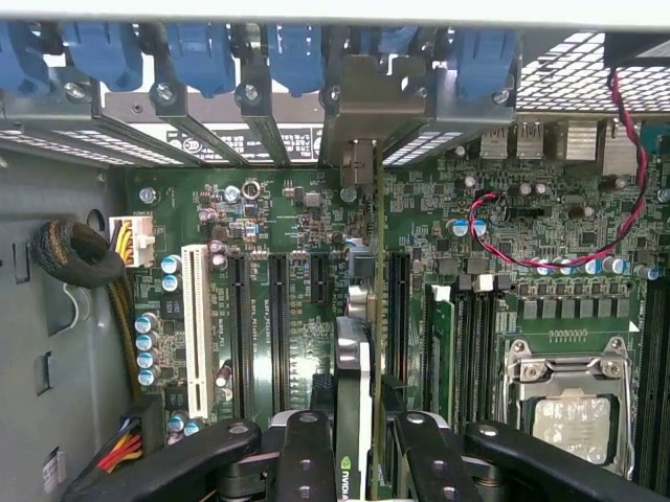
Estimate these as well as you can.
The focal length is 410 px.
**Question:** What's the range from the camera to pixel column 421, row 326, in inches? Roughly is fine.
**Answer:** about 9 inches

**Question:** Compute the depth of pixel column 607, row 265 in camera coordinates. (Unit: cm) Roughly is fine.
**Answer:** about 22 centimeters

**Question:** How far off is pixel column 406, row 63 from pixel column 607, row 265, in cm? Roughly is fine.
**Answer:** about 18 centimeters

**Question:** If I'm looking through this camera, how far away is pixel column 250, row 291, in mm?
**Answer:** about 212 millimeters

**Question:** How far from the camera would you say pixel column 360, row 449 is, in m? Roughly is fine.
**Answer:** about 0.13 meters

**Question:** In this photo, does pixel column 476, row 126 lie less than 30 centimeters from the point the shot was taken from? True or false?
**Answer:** true

